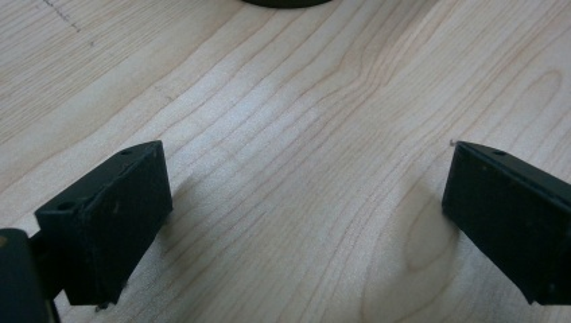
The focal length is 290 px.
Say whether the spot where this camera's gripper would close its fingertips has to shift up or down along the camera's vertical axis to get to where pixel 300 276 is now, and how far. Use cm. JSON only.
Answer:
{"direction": "down", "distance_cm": 3.4}

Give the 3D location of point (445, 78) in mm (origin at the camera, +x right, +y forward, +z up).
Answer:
(66, 120, 34)

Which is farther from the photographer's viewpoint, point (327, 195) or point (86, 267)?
point (327, 195)

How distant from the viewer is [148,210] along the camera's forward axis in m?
0.075

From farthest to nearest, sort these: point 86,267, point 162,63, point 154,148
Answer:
point 162,63 > point 154,148 > point 86,267

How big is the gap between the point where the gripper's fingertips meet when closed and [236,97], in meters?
0.040

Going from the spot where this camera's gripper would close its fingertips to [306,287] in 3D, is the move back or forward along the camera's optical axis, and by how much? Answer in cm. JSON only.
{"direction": "back", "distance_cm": 2.2}

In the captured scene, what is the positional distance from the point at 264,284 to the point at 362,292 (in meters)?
0.030

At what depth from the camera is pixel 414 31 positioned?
129mm

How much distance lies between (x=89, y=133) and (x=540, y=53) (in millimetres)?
188

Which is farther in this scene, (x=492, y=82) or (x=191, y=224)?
(x=492, y=82)

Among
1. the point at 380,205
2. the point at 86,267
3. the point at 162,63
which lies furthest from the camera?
the point at 162,63

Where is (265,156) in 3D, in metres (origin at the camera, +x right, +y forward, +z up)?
(-0.007, 0.106, 0.002)

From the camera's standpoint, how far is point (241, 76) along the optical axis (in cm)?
11.9

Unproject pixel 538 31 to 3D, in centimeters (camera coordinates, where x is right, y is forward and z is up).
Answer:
(11.3, 13.0, 5.8)

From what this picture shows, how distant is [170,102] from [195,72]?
17mm

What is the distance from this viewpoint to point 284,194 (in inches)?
3.96

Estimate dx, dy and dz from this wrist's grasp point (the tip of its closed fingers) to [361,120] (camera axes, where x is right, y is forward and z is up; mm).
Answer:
(19, 0, 18)

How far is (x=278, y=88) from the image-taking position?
0.117 m

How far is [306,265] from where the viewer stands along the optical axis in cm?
9.2

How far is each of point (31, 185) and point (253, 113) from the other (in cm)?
8.2

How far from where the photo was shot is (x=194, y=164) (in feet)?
0.343

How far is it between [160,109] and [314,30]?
0.074 metres

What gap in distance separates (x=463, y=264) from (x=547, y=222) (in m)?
0.039

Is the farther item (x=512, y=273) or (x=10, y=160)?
(x=10, y=160)

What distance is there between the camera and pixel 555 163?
4.20 inches

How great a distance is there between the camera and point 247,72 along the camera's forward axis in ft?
0.393
